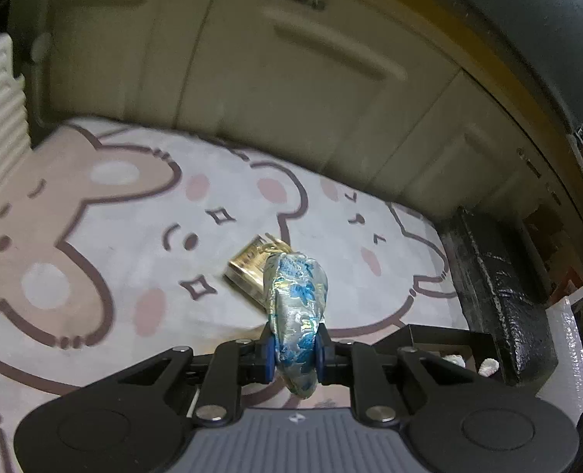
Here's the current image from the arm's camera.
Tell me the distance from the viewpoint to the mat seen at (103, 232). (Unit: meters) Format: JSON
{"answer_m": 0.264}
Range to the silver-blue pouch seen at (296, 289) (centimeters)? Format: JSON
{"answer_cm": 13.9}
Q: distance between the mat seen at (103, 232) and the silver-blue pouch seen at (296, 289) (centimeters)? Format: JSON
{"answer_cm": 24.3}
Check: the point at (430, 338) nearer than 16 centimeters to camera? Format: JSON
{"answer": false}
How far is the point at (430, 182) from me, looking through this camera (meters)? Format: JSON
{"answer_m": 0.506}
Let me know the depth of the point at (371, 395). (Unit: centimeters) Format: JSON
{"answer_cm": 6.4}
